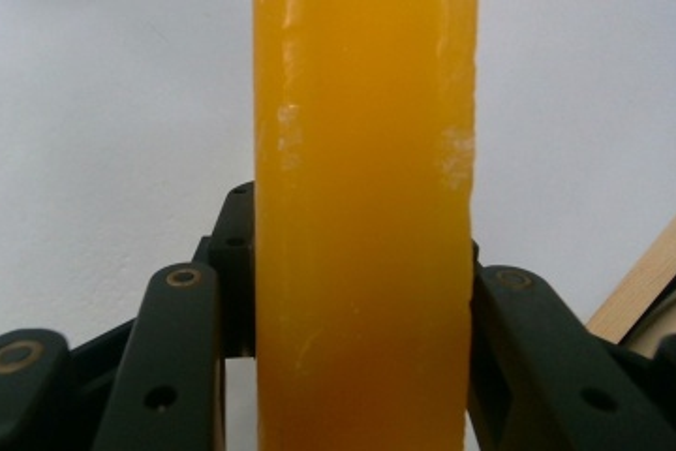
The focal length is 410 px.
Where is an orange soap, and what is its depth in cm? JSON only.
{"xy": [367, 68], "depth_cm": 6.6}
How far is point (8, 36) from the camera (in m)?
0.162
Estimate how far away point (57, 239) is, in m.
0.162
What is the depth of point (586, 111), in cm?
17.5
